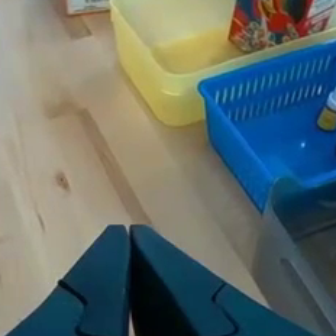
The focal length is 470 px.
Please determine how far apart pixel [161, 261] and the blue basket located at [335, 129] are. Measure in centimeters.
36.7
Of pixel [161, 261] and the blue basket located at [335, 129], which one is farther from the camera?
blue basket located at [335, 129]
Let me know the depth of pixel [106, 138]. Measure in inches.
15.8
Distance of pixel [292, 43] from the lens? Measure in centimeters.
39.0
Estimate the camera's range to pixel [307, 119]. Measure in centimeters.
42.8
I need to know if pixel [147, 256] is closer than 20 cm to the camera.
yep
